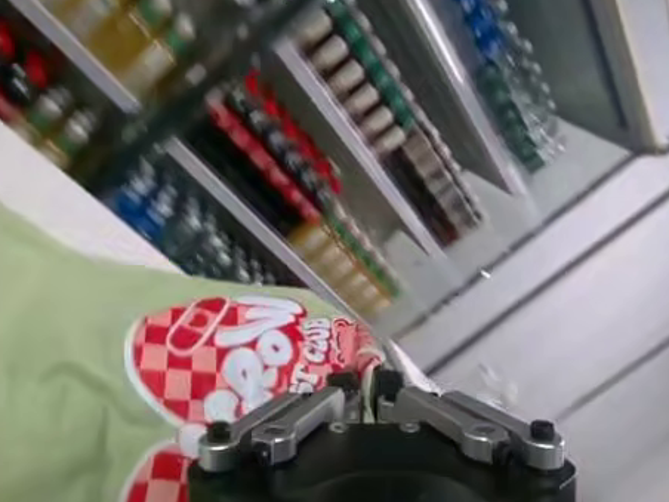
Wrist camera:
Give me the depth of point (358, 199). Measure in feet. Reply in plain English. It's 6.0 feet away.
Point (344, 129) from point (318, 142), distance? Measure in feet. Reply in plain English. They're about 1.1 feet apart.
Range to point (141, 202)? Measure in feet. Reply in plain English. Depth: 4.1 feet.
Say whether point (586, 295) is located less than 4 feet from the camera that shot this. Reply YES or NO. NO.
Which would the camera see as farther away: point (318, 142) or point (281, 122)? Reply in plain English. I'd go with point (318, 142).
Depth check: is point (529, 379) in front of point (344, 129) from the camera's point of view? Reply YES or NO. NO.
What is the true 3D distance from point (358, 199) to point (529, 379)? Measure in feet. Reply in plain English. It's about 6.5 feet.
